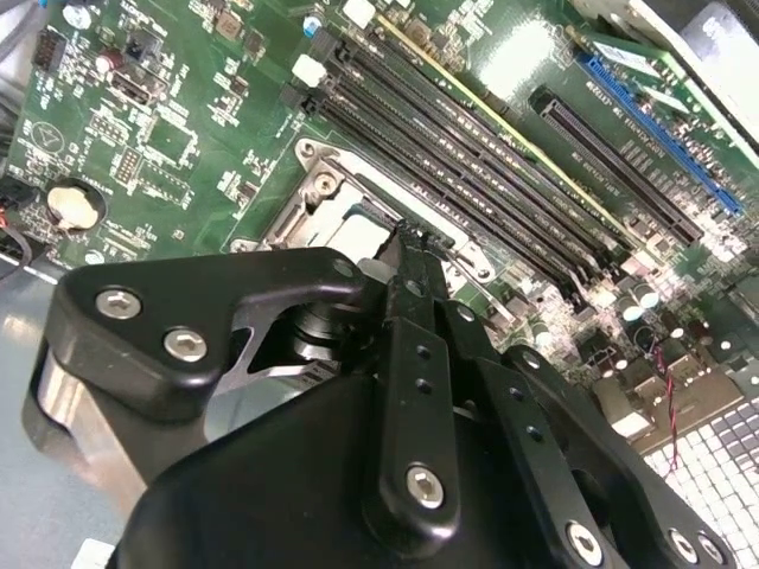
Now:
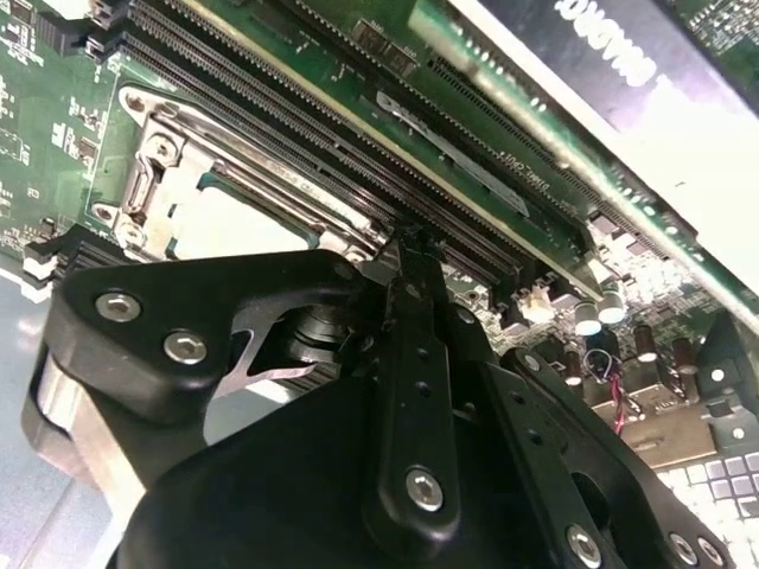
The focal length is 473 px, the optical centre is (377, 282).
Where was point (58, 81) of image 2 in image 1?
[244, 137]
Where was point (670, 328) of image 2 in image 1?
[686, 312]
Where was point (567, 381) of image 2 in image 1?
[617, 364]
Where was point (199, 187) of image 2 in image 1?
[345, 217]
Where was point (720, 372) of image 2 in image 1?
[727, 343]
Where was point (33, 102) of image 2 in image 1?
[215, 155]
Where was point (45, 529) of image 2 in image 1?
hidden
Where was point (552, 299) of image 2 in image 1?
[616, 282]
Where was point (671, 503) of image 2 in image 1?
on the gripper
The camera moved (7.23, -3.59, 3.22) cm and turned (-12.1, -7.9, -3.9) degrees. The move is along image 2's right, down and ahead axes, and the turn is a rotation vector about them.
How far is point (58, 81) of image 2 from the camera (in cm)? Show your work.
Same point in image 1: (244, 137)
Lens distortion: small
Without the rotation = (244, 137) rotated by (12.1, 7.9, 3.9) degrees = (317, 17)
Shift in x = 317 - 58 = 259 px
Pixels from centre = 317 - 377 = -60 px
Depth = (focal length × move right - pixels from centre × move ahead) / shift = (473 × 7.23 - (-60) × 3.22) / 259 = (3419.79 - (-193.2)) / 259 = 3612.99 / 259 = 13.9 cm
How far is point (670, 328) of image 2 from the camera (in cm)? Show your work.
Same point in image 1: (686, 312)
Lens distortion: small
Without the rotation = (686, 312) rotated by (12.1, 7.9, 3.9) degrees = (791, 235)
Shift in x = 791 - 670 = 121 px
Pixels from centre = 791 - 377 = 414 px
Depth = (focal length × move right - pixels from centre × move ahead) / shift = (473 × 7.23 - 414 × 3.22) / 121 = (3419.79 - 1333.08) / 121 = 2086.71 / 121 = 17.2 cm
